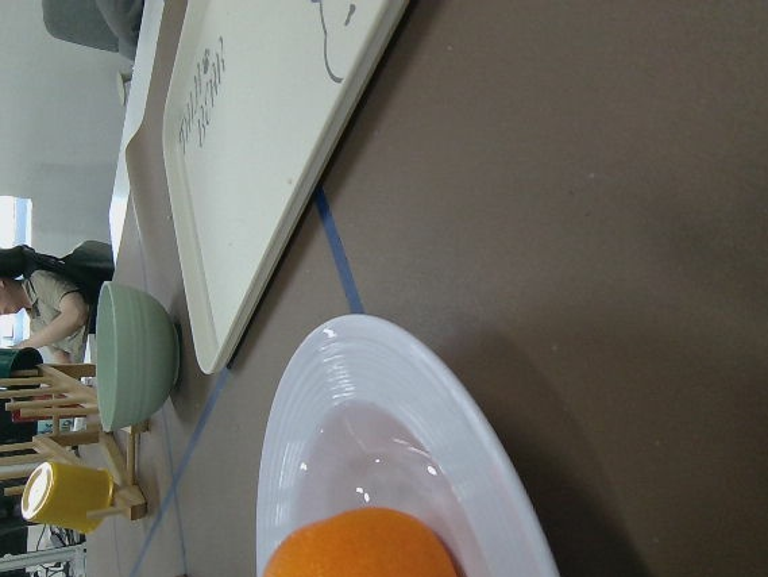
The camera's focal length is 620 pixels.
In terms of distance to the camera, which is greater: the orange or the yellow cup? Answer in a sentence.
It would be the yellow cup.
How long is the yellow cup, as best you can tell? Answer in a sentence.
I'd say 9.2 centimeters.
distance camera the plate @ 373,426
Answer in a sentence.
It's 22.2 centimeters away.
